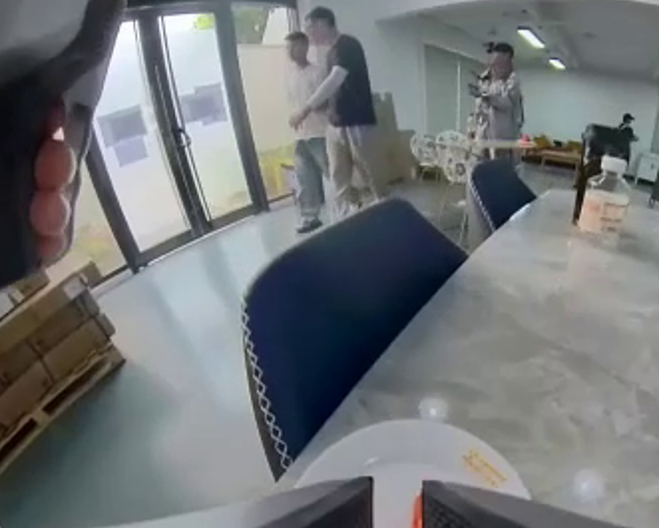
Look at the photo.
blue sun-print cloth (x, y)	blue sun-print cloth not found
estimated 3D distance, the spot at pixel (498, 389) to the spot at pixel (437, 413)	6 cm
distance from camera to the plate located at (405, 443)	18 cm
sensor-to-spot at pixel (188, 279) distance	268 cm
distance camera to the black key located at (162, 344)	not in view
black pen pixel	no black pen visible
